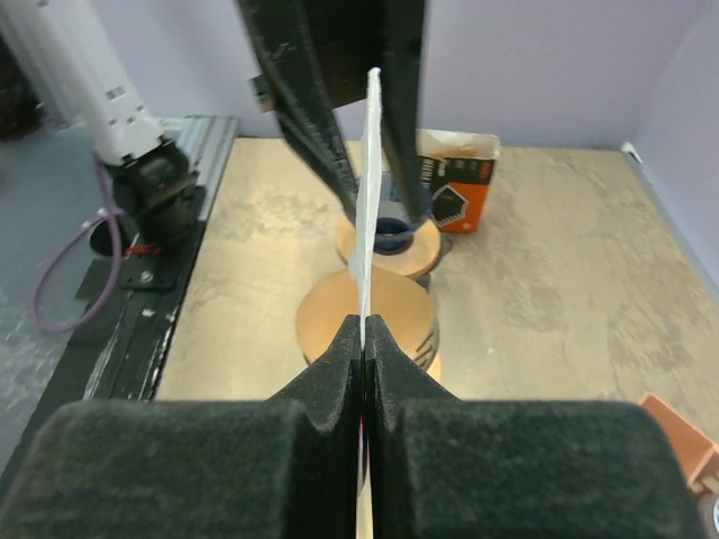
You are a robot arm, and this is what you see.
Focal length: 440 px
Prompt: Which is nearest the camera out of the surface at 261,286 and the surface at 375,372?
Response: The surface at 375,372.

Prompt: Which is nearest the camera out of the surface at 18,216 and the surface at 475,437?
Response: The surface at 475,437.

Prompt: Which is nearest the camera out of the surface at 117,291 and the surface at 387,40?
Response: The surface at 387,40.

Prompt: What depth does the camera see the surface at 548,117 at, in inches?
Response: 31.7 inches.

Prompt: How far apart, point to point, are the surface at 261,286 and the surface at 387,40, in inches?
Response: 17.3 inches.

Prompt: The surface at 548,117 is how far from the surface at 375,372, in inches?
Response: 33.2 inches.

